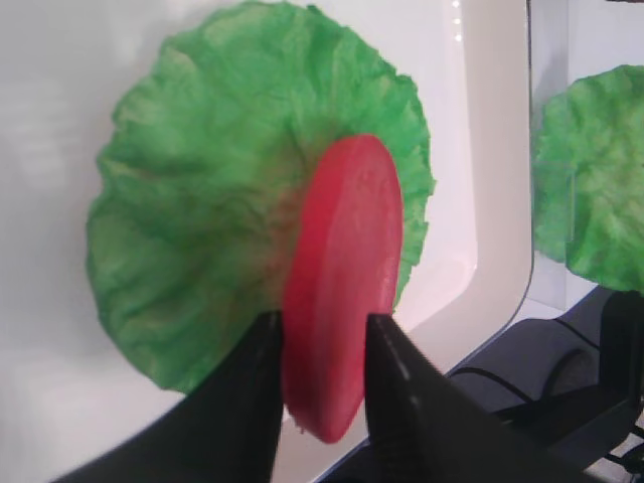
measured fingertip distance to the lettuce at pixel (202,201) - 4.6 centimetres
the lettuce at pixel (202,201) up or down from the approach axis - up
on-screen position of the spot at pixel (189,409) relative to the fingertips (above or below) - below
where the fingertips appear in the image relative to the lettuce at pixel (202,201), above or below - below
